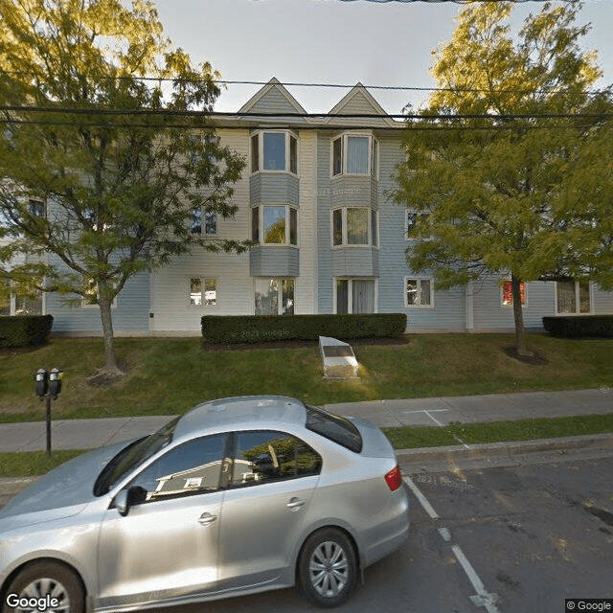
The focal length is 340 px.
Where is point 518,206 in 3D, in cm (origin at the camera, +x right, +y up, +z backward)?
(524, 247, -831)

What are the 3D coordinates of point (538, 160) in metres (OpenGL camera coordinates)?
(6.26, 3.94, -9.06)

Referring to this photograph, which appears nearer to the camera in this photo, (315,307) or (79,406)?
(79,406)

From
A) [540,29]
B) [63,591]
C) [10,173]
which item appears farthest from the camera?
[540,29]

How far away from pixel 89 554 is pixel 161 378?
8206 millimetres

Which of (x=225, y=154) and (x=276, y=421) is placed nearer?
(x=276, y=421)

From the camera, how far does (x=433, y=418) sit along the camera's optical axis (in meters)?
7.06

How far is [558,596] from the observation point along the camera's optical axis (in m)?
2.76

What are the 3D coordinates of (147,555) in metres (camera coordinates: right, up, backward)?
(-1.20, -1.88, -2.54)

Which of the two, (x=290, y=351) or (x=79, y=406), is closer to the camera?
(x=79, y=406)

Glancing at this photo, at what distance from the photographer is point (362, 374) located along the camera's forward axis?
10273mm

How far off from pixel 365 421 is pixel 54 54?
37.9ft

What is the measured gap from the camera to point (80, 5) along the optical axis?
8.68 metres

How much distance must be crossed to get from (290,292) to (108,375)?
805 centimetres

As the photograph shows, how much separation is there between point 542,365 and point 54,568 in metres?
13.1

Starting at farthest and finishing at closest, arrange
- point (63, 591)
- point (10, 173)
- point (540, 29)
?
point (540, 29), point (10, 173), point (63, 591)

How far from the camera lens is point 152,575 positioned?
8.38 feet

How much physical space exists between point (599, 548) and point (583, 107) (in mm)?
11618

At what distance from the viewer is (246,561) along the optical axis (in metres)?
2.66

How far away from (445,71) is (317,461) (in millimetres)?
12652

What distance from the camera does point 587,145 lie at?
8570 millimetres

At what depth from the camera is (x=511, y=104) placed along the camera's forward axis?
9.92 m

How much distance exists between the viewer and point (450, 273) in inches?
412
